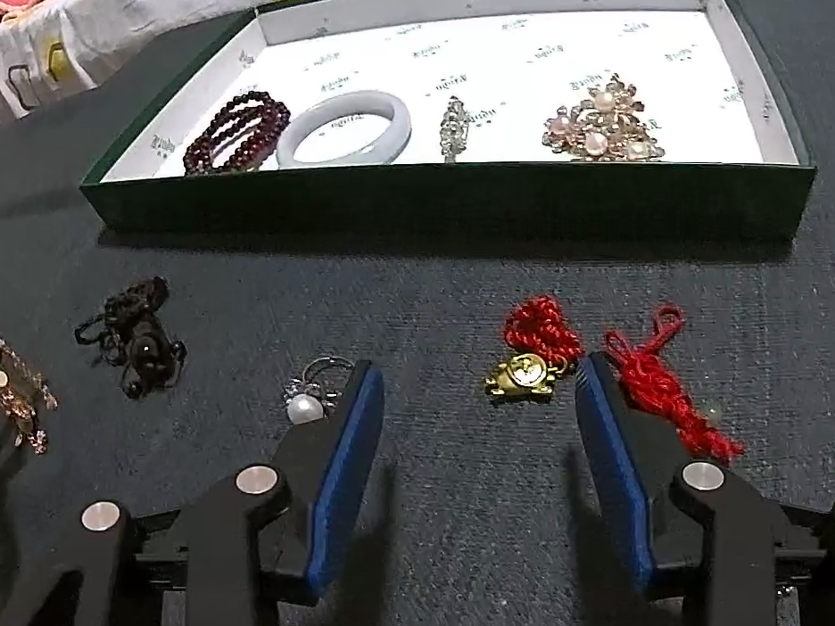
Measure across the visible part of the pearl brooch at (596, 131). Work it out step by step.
Actual span ≈ 4.2 cm
Opposite edges: (552, 150), (642, 113)
Span in the image = sqrt((642 - 552)^2 + (150 - 113)^2) = 97 px
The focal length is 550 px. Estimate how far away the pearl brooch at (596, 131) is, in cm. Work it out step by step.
Distance = focal length * actual span / span in the image = 550 * 4.2 / 97 = 23.8 cm
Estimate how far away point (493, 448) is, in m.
0.146
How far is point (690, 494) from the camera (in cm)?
7.2
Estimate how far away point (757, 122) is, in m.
0.215
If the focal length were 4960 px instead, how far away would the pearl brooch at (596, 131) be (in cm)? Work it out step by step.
Distance = focal length * actual span / span in the image = 4960 * 4.2 / 97 = 214.8 cm
